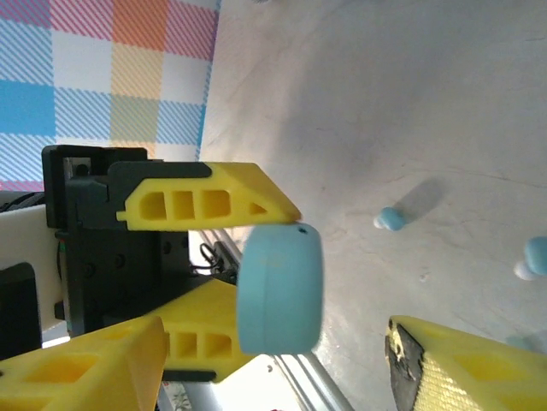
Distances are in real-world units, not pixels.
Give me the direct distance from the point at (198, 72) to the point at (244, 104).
218 mm

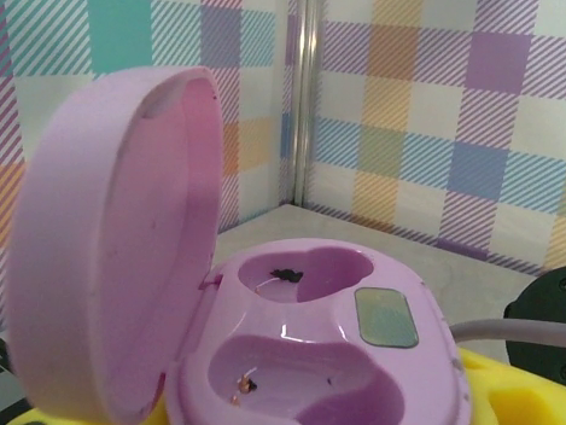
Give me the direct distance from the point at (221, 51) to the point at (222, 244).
293 mm

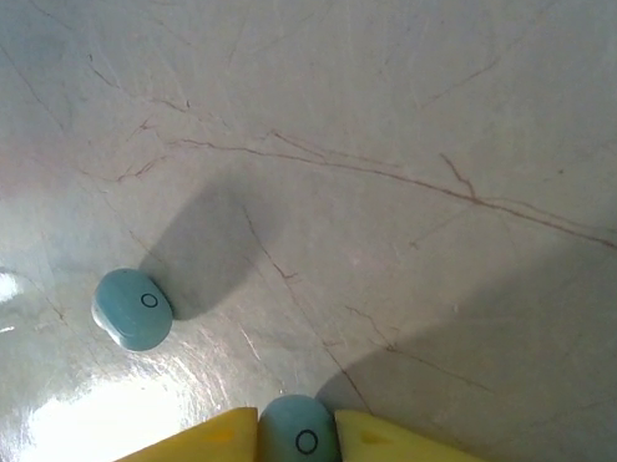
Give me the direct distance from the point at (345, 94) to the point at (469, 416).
54 mm

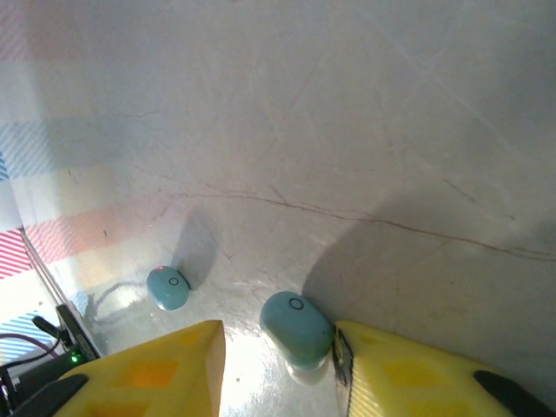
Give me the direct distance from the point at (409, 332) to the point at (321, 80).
61 mm

